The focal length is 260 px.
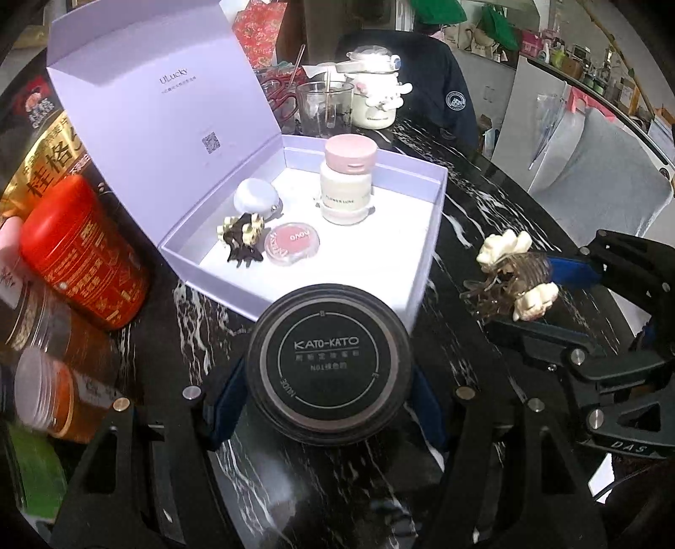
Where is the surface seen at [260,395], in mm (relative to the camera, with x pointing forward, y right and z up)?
(84, -25, -45)

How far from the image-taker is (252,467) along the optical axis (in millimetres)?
149

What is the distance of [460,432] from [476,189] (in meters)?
0.370

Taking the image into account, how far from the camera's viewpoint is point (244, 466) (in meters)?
0.149

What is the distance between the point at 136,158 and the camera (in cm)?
16.4

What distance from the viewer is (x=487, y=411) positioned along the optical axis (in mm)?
59

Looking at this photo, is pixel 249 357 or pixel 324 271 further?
pixel 324 271

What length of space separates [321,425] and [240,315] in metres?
0.168

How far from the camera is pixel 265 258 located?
0.262 metres

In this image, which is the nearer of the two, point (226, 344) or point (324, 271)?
point (226, 344)

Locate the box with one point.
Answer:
(426, 236)

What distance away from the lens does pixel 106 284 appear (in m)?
0.177

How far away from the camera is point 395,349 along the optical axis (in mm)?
93

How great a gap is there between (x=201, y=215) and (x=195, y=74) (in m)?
0.157

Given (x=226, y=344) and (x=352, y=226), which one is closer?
(x=226, y=344)

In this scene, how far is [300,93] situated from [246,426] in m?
0.397

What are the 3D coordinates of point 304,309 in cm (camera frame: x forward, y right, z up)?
(10.1, -1.0, -1.5)

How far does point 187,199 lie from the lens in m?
0.220
